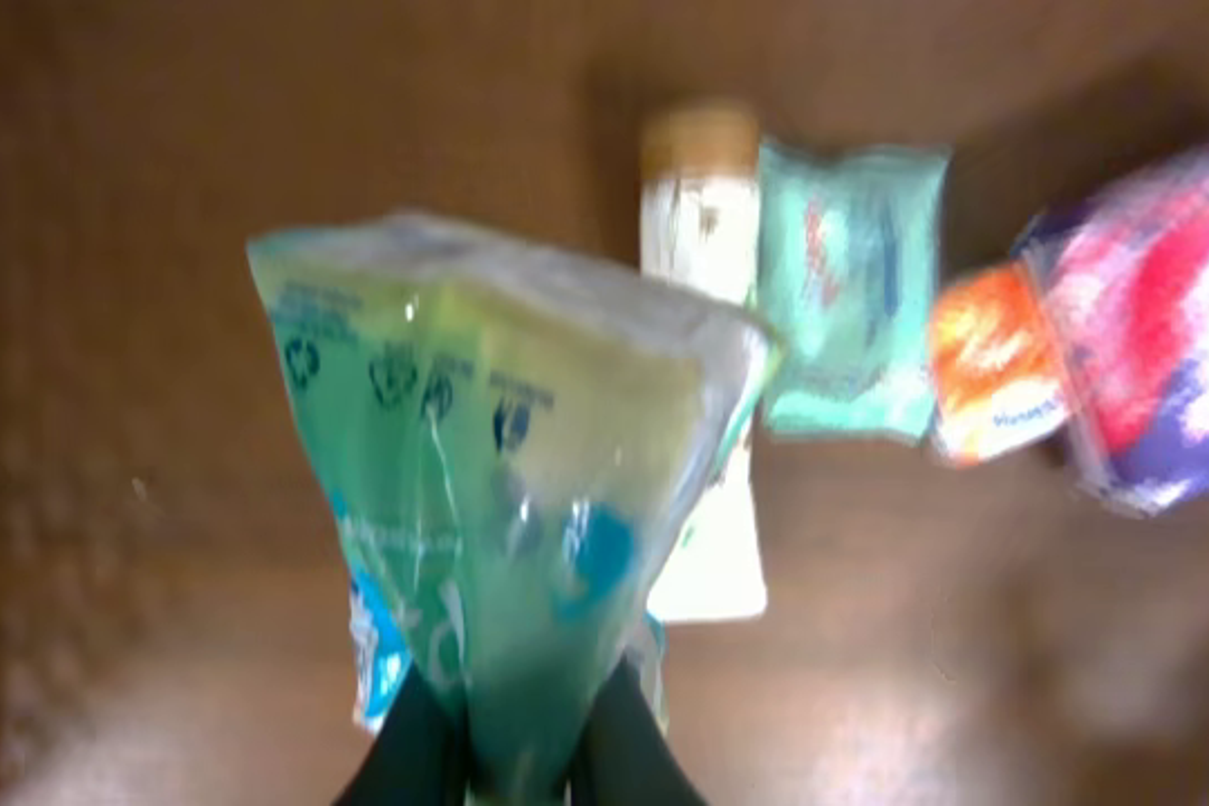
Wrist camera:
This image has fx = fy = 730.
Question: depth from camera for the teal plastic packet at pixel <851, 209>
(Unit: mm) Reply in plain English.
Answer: The camera is separated from the teal plastic packet at pixel <851, 209> by 298 millimetres.

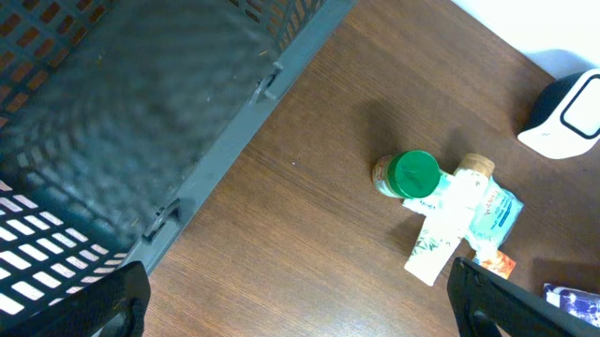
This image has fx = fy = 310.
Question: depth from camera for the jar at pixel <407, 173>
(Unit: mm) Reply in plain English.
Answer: The camera is separated from the jar at pixel <407, 173> by 405 millimetres.

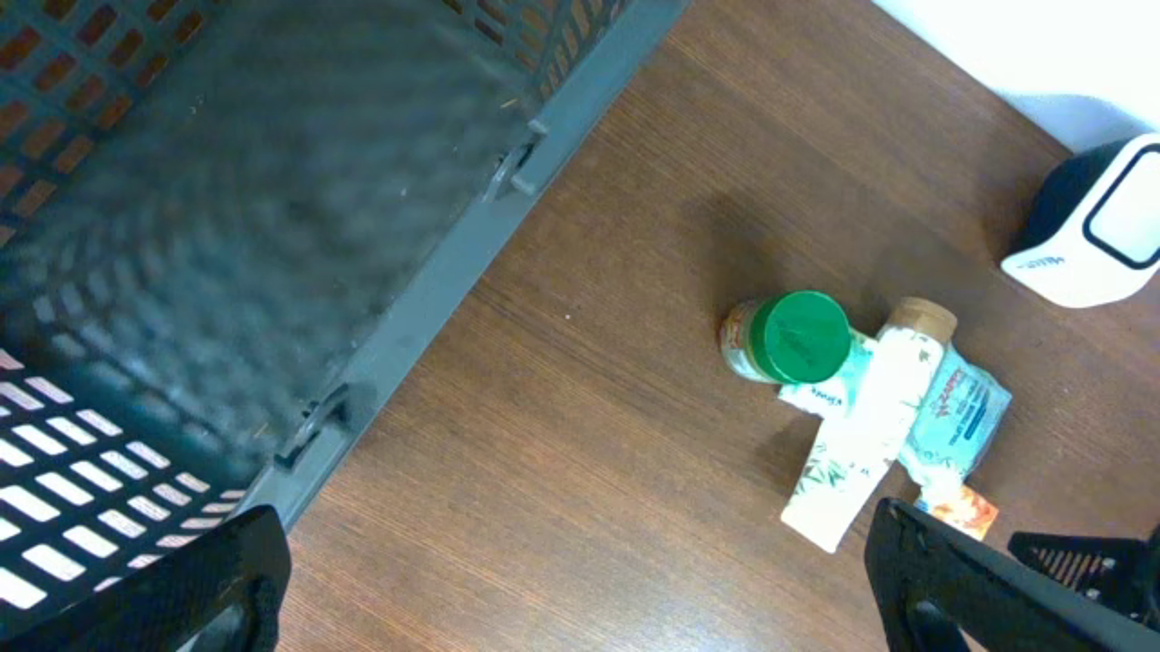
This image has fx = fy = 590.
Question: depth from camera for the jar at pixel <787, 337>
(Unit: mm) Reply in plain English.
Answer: The camera is separated from the jar at pixel <787, 337> by 405 millimetres.

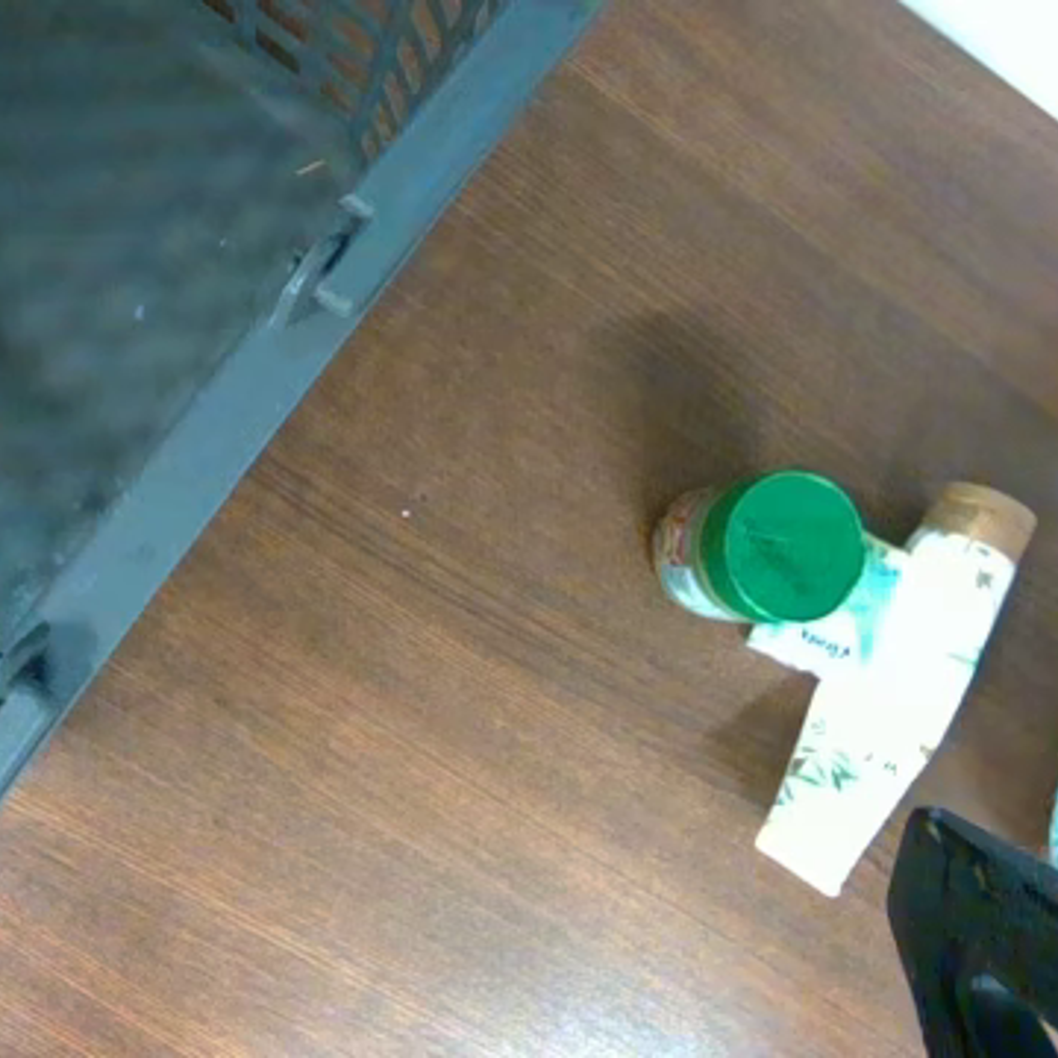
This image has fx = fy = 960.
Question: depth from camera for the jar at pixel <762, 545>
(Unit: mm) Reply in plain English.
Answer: The camera is separated from the jar at pixel <762, 545> by 405 millimetres.

